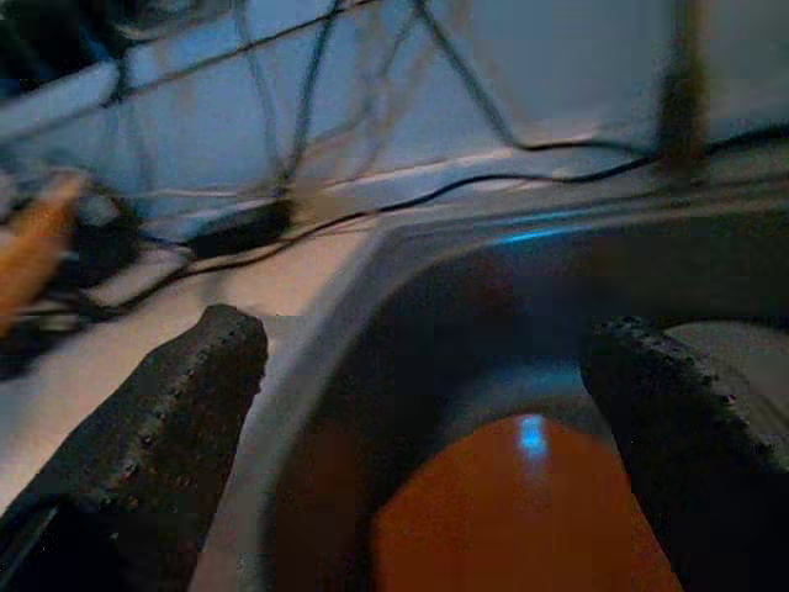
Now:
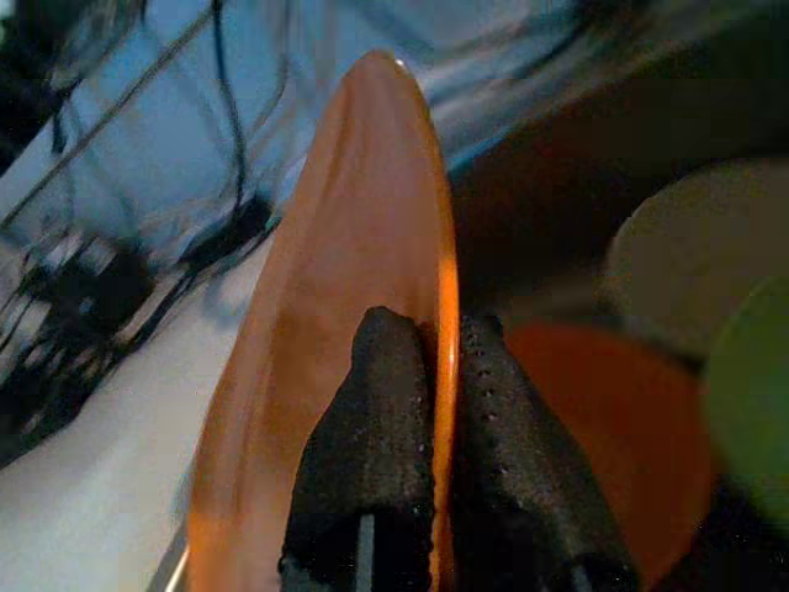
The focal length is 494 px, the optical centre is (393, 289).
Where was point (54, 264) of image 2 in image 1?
[49, 204]
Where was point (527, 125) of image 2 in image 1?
[577, 230]
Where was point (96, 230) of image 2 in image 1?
[99, 181]
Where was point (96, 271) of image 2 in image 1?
[95, 223]
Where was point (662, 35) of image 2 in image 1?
[720, 194]
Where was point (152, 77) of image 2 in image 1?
[225, 62]
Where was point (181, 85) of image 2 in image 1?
[251, 79]
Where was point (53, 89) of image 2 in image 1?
[117, 38]
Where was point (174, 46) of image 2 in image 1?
[260, 42]
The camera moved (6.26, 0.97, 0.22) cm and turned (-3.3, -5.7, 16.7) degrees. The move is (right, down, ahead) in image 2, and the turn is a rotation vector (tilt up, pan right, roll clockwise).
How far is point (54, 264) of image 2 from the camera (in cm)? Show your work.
Match in image 1: (49, 204)
Lens distortion: small
Without the rotation = (49, 204) rotated by (3.3, 5.7, -16.7) degrees = (102, 271)
Shift in x = 102 − 54 = 48 px
Pixels from centre = 102 − 393 = -291 px
Depth = (focal length × move right − pixels from centre × move ahead) ÷ shift = (494 × 6.26 − (-291) × 0.22) ÷ 48 = (3092.44 − (-64.02)) ÷ 48 = 3156.46 ÷ 48 = 65.8 cm
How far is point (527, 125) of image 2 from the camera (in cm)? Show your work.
Match in image 1: (577, 230)
Lens distortion: small
Without the rotation = (577, 230) rotated by (3.3, 5.7, -16.7) degrees = (606, 138)
Shift in x = 606 − 527 = 79 px
Pixels from centre = 606 − 393 = 213 px
Depth = (focal length × move right − pixels from centre × move ahead) ÷ shift = (494 × 6.26 − 213 × 0.22) ÷ 79 = (3092.44 − 46.86) ÷ 79 = 3045.58 ÷ 79 = 38.6 cm
